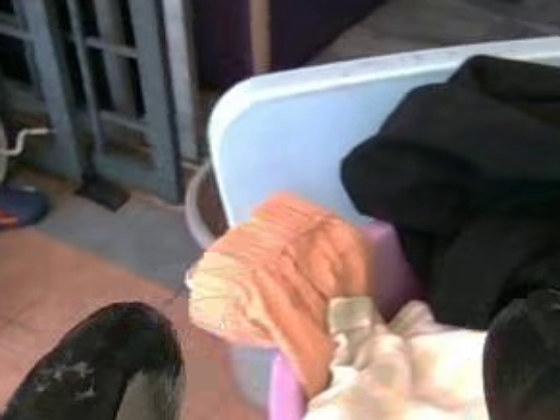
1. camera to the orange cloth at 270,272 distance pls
366 millimetres
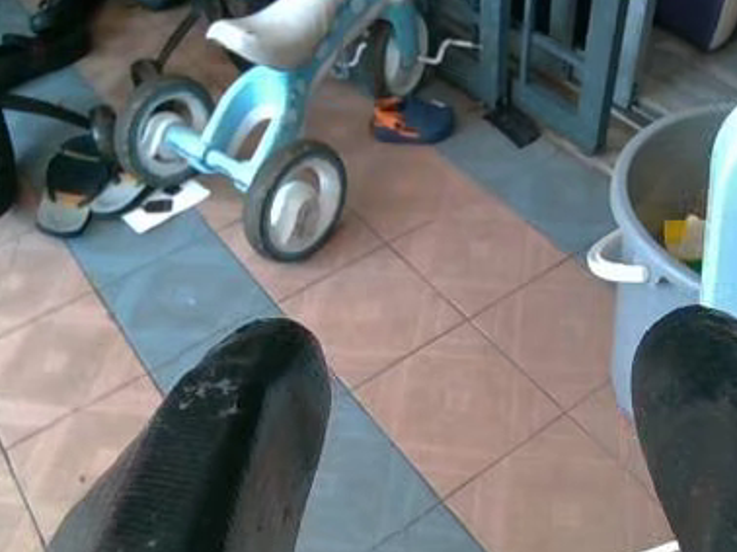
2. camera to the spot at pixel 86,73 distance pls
1518 millimetres
